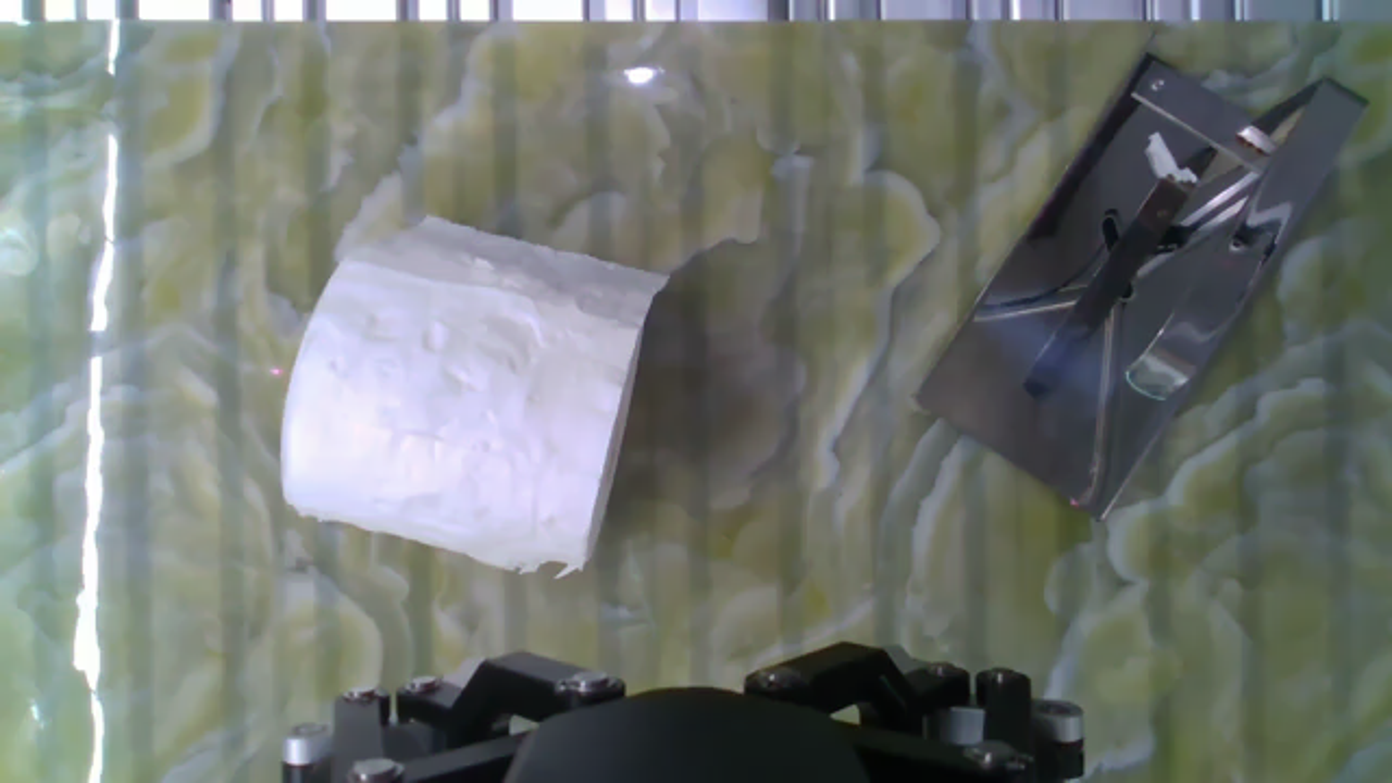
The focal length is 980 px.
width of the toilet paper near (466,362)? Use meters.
About 0.110 m.
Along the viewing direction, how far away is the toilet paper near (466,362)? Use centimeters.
About 32.9 cm.
